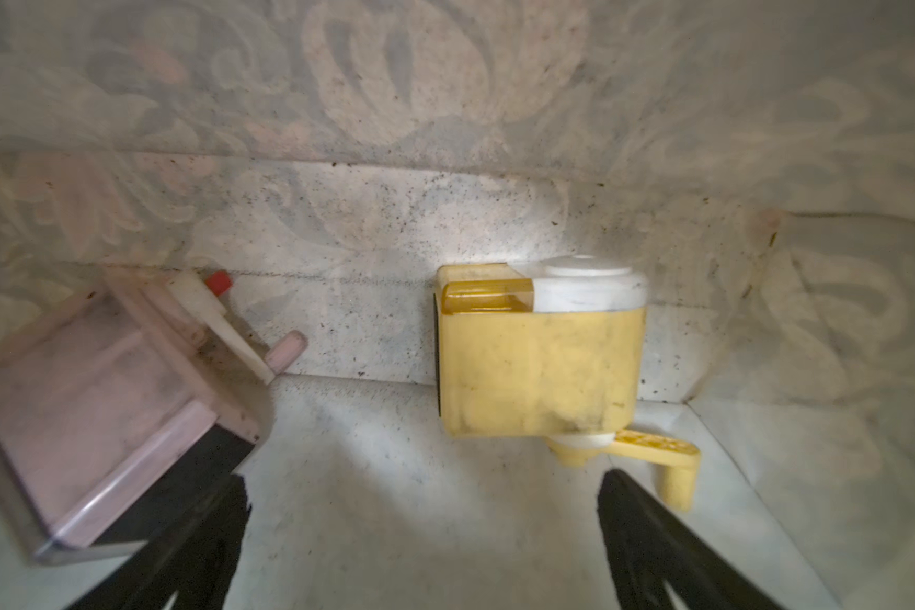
Q1. Should the end effector go left or right so it's aligned with the pink pencil sharpener at pixel [89, 402]?
Options: left | right
A1. left

Q2. How far does the arm still need to advance before the fingertips are even with the pink pencil sharpener at pixel [89, 402]?
Options: 2.6 centimetres | 7.3 centimetres | 1.5 centimetres | 4.3 centimetres
A2. 2.6 centimetres

